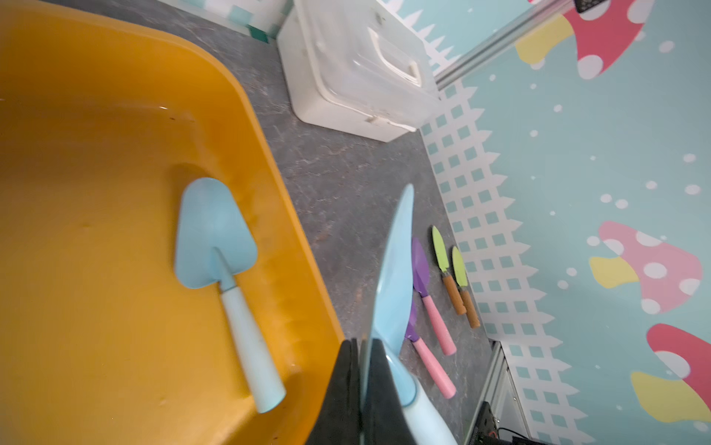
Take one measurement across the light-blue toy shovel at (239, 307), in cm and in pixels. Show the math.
Physical size ≈ 19.1 cm
Endpoints: (183, 192), (283, 398)
Size in the image = √((283 - 183)² + (398 - 192)²) = 229 px
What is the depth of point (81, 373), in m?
0.162
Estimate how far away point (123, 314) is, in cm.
18.2
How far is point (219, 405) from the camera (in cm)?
21.2
